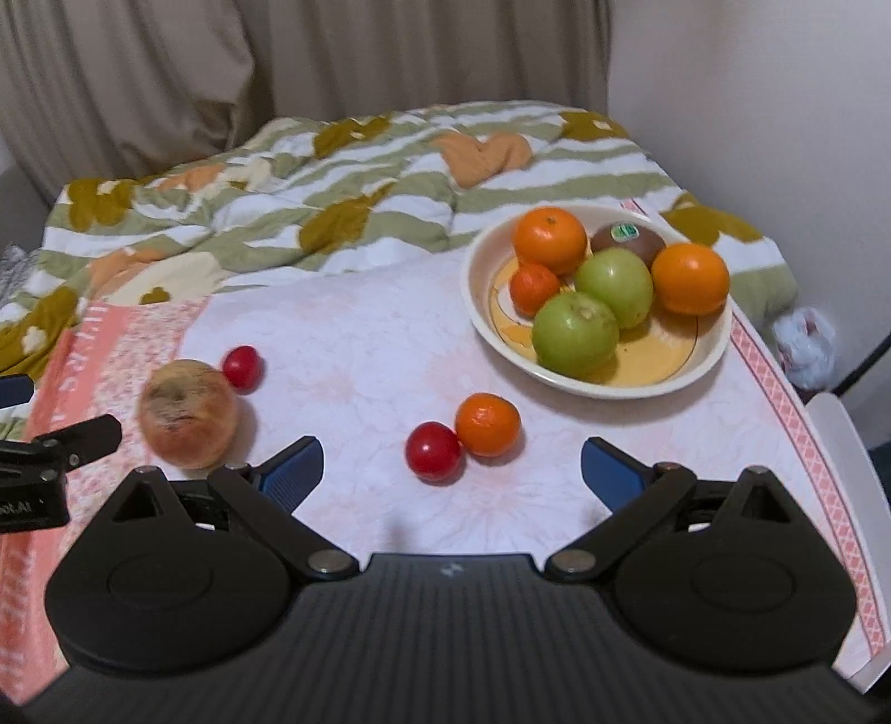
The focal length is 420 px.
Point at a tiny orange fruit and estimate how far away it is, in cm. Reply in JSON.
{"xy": [487, 421], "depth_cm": 21.8}
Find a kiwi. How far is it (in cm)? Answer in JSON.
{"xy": [632, 237], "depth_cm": 28.4}
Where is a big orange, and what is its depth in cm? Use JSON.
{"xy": [549, 237], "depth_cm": 29.4}
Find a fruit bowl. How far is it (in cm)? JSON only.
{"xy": [663, 355], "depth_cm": 26.2}
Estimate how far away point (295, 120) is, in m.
1.111
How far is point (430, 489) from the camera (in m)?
0.226
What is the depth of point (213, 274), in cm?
66.1
